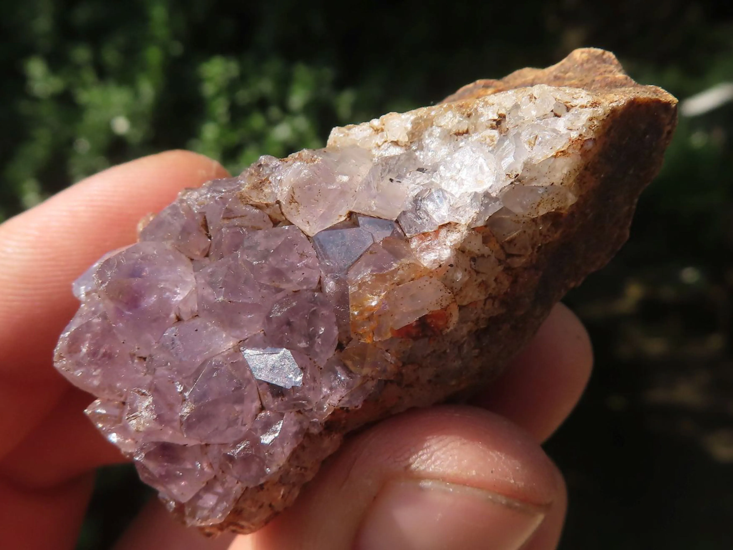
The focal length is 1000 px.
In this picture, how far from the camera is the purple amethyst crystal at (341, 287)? 9.5 centimeters
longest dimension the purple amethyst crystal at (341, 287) 6.3 centimeters
